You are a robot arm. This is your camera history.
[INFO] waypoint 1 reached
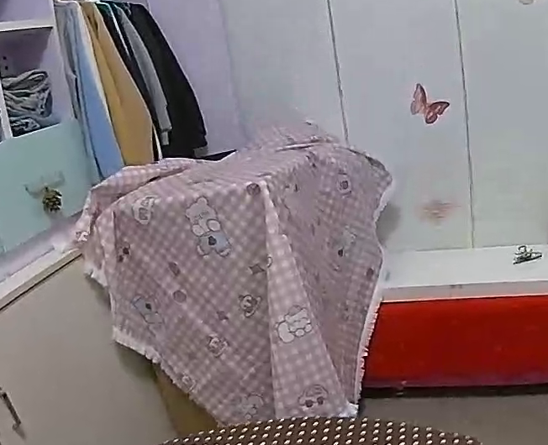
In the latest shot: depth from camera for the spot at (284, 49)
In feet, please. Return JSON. {"result_ft": 5.4}
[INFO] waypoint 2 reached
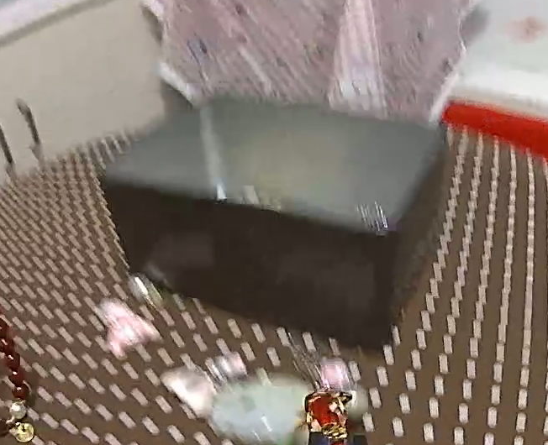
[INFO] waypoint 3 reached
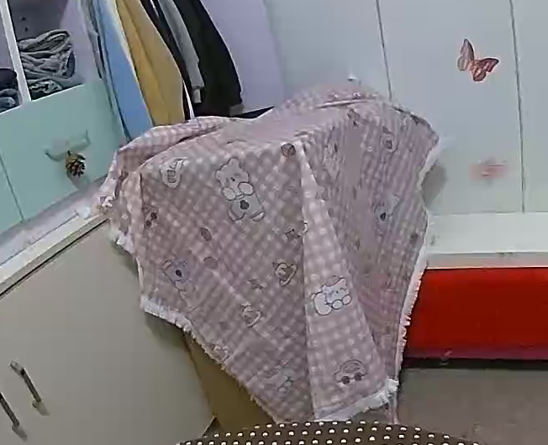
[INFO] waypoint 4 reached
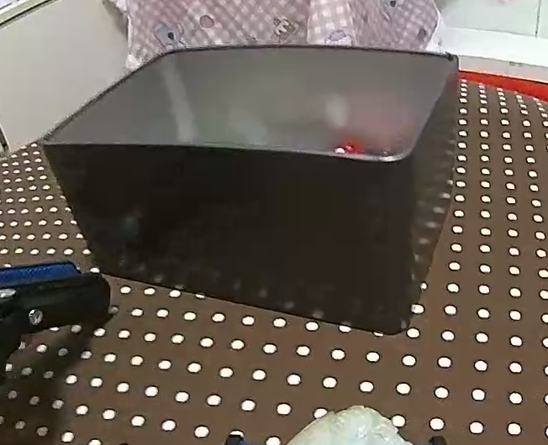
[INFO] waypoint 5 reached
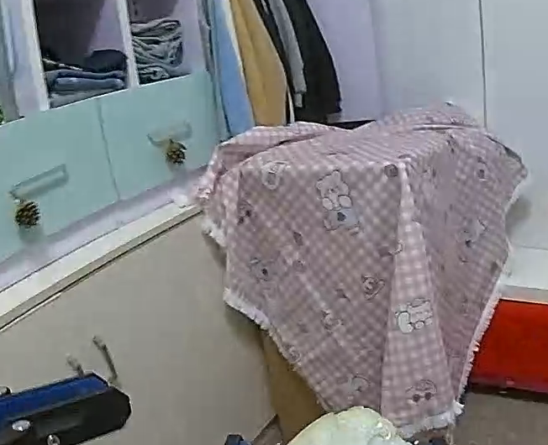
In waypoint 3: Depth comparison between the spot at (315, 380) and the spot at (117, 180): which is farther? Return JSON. {"result": "spot at (117, 180)"}
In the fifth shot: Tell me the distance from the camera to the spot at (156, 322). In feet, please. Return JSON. {"result_ft": 3.5}
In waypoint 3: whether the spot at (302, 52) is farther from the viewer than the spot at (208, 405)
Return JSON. {"result": true}
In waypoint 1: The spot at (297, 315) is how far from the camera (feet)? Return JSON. {"result_ft": 3.4}
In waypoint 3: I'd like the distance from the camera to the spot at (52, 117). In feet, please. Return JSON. {"result_ft": 3.6}
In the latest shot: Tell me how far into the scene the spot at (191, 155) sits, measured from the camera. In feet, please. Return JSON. {"result_ft": 4.1}
